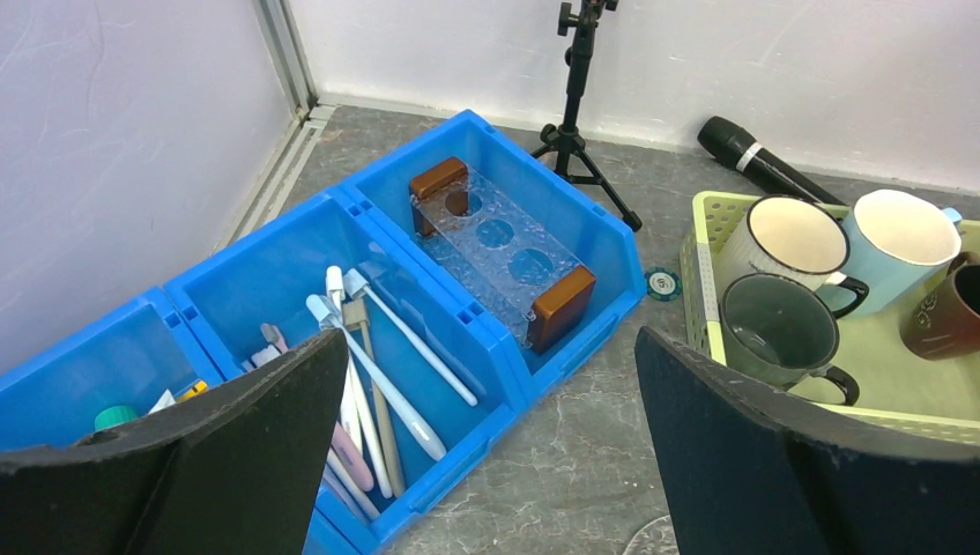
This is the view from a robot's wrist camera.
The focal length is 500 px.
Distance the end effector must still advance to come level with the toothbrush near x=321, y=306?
17.7 cm
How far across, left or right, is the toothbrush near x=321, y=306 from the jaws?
Left: 14.9 cm
